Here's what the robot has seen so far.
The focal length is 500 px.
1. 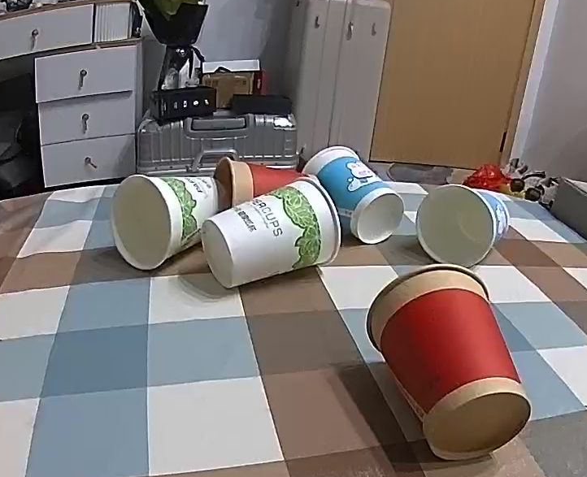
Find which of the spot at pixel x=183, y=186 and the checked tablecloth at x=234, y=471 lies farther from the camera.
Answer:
The spot at pixel x=183, y=186
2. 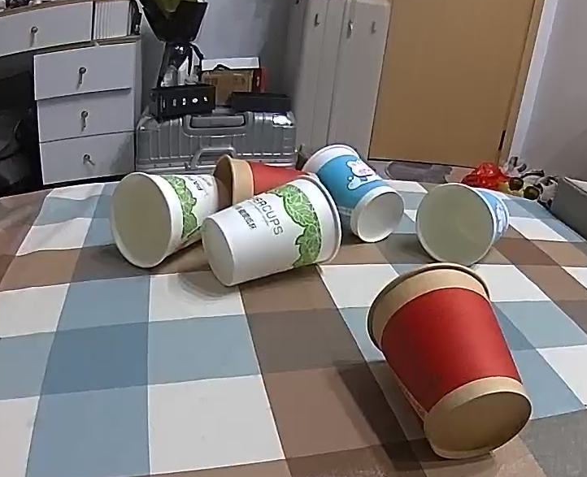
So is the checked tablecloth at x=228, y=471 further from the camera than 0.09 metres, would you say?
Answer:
Yes
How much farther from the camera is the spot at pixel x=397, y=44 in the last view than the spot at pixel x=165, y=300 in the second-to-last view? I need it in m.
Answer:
1.742 metres
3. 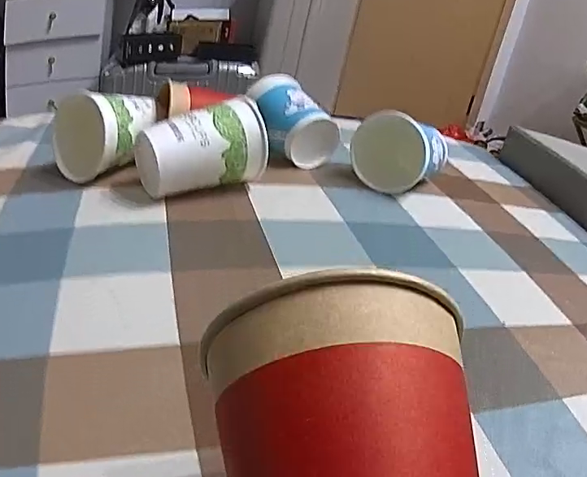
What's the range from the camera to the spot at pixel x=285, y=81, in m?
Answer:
0.462 metres
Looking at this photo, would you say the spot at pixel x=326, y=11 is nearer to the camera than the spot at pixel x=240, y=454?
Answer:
No
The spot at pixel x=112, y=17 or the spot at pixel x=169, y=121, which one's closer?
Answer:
The spot at pixel x=169, y=121
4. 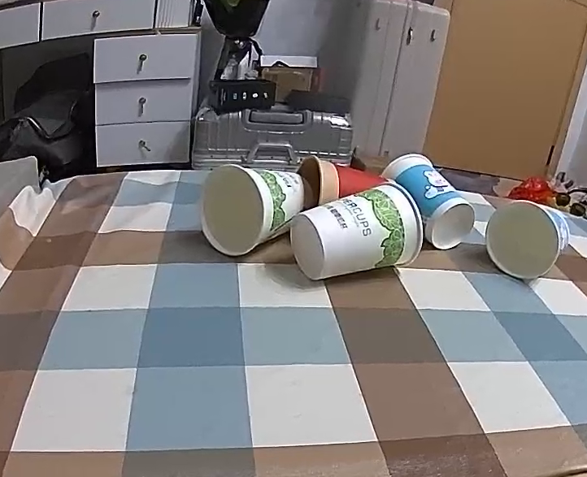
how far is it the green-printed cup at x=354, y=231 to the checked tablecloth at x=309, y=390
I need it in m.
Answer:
0.130 metres
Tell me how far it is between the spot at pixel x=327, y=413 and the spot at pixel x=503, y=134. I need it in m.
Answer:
2.287 metres
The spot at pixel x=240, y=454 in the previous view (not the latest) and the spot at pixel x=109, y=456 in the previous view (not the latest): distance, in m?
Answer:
0.096 metres
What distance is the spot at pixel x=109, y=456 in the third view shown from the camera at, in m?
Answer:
0.166 metres
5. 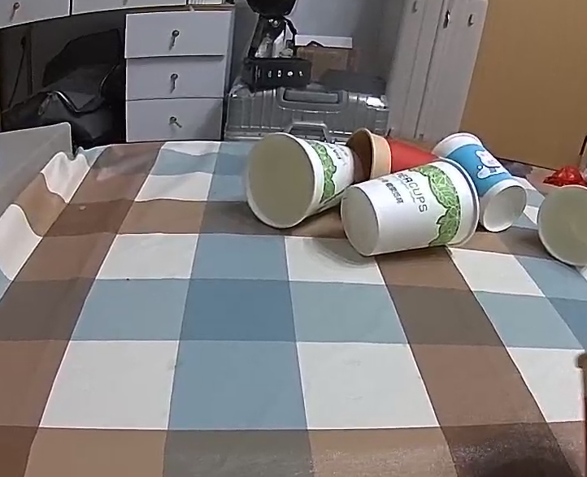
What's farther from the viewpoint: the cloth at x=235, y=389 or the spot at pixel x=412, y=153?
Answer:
The spot at pixel x=412, y=153
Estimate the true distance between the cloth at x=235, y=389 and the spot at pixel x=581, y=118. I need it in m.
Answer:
2.453 metres
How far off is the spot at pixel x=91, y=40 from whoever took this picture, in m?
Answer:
1.757 metres
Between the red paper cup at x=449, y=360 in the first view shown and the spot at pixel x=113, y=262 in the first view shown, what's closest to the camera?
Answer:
The red paper cup at x=449, y=360 in the first view shown
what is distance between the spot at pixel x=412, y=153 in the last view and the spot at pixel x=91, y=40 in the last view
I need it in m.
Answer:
1.781 metres
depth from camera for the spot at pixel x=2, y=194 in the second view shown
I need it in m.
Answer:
1.601 metres
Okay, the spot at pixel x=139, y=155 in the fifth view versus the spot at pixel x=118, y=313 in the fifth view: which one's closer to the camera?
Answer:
The spot at pixel x=118, y=313 in the fifth view
